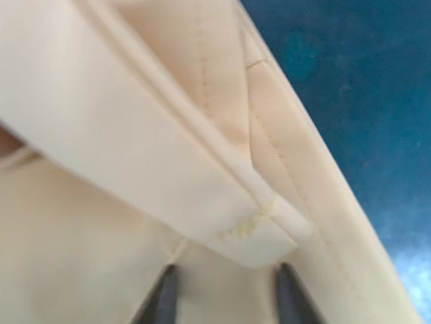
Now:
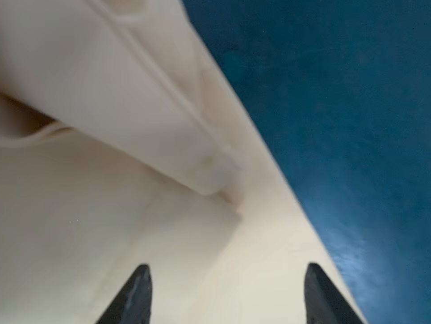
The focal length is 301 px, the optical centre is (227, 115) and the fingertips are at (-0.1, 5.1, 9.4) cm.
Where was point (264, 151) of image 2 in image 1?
[346, 200]
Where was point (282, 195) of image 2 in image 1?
[374, 271]
